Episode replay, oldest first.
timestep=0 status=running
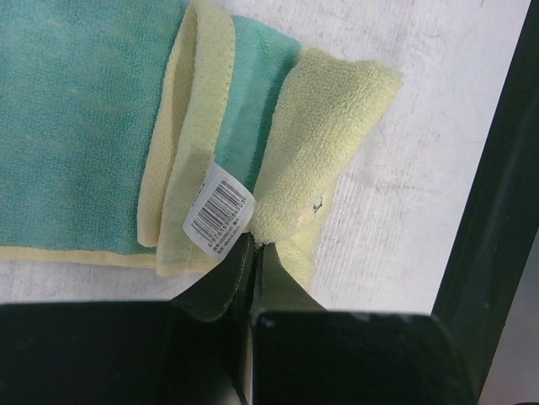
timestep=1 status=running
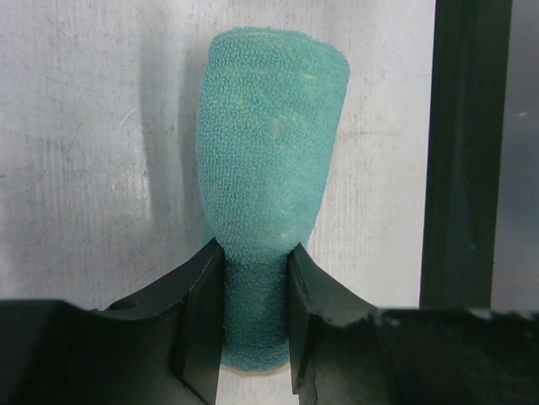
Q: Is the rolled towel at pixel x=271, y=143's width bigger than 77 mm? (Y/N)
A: N
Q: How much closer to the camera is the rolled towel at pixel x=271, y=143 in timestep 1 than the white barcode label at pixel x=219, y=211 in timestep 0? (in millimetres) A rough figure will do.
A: 22
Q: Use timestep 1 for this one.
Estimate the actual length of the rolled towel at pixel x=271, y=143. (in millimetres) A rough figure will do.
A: 101
